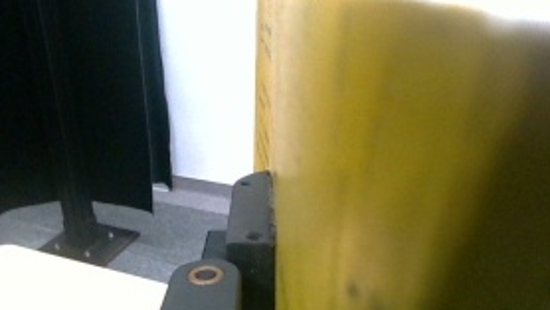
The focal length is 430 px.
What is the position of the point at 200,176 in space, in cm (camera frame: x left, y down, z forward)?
(36.1, 10.8, 208.4)

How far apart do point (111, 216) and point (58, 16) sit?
2.976 feet

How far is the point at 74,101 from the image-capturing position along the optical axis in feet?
4.83

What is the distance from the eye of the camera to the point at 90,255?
62.90 inches

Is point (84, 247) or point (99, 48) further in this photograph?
point (84, 247)

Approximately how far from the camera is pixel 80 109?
148.8 cm

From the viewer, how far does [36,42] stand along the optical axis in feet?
4.43

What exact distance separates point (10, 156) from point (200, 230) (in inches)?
30.19

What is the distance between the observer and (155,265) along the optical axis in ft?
5.23

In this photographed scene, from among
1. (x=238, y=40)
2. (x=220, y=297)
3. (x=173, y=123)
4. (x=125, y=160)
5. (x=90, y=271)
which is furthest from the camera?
(x=173, y=123)

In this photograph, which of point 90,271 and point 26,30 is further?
point 26,30

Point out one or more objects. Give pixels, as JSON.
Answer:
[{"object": "book", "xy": [444, 202]}]

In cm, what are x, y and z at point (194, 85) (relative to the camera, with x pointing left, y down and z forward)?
(35.5, -30.3, 191.5)

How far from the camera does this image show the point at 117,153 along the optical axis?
1.53m

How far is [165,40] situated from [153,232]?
32.59 inches

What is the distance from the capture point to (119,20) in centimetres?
134.4

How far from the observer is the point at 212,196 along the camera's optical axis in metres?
2.08

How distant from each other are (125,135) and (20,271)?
98.8 cm
